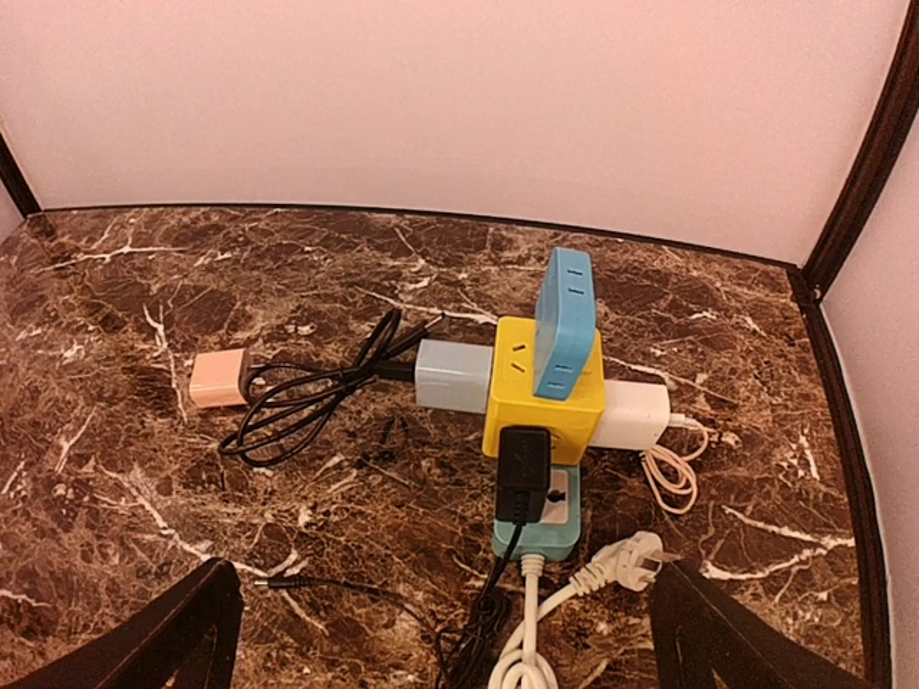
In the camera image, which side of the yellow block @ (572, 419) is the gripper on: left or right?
left
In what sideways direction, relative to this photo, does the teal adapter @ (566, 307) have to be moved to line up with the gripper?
left
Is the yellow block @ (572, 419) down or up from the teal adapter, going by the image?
down
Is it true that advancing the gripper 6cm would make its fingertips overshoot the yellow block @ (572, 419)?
no
